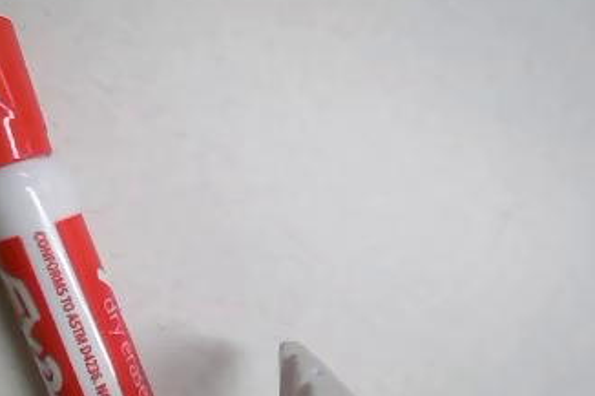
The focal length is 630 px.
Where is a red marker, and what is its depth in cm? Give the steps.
Location: (64, 323)
Endpoints: (24, 332), (113, 294)
Apparent size = √((113 - 24)² + (332 - 294)²) = 97 px
Actual size ≈ 2.0 cm
Distance from the camera = focal length × actual size / apparent size = 630 × 2.0 / 97 = 13.0 cm
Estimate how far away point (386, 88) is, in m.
0.18
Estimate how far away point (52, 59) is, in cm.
14.8
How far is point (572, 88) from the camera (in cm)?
19.9
